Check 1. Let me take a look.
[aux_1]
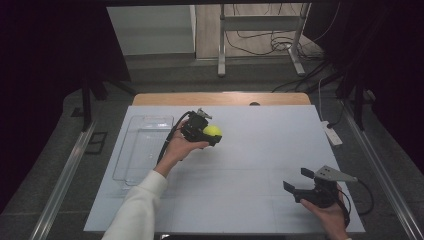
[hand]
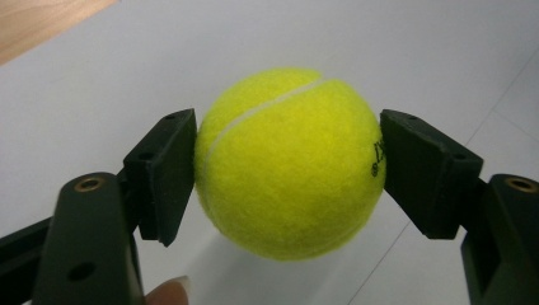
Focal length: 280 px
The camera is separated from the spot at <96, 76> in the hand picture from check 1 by 21.3 cm.
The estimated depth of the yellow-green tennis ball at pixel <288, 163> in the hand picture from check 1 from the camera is 6.7 cm.
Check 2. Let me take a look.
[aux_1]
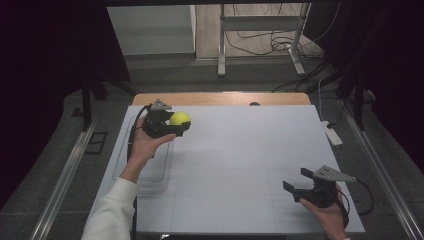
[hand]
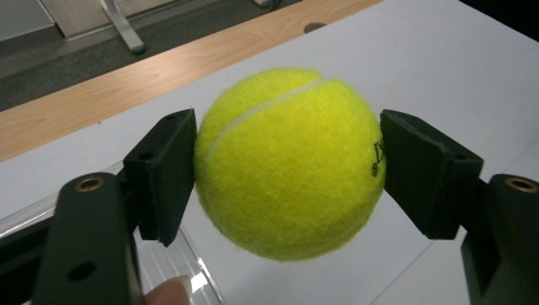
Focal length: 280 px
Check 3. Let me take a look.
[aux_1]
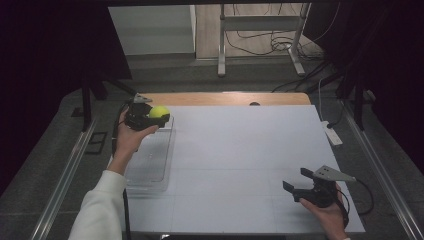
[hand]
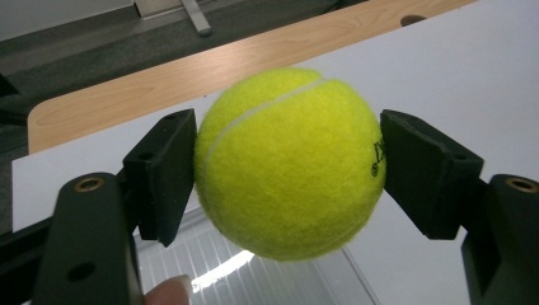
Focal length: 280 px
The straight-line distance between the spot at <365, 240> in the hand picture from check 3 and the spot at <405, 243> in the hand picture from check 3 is 3.4 cm.
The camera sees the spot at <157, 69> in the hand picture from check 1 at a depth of 21.9 cm.
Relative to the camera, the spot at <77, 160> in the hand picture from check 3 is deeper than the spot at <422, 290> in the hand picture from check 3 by 6.3 cm.
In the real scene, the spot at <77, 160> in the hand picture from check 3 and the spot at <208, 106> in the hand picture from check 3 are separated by 14.3 cm, point to point.
